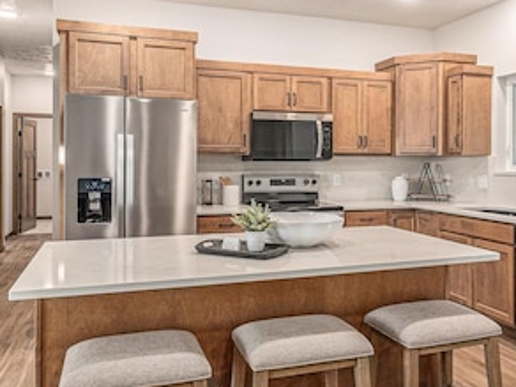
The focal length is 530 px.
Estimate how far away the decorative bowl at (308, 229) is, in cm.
238.5
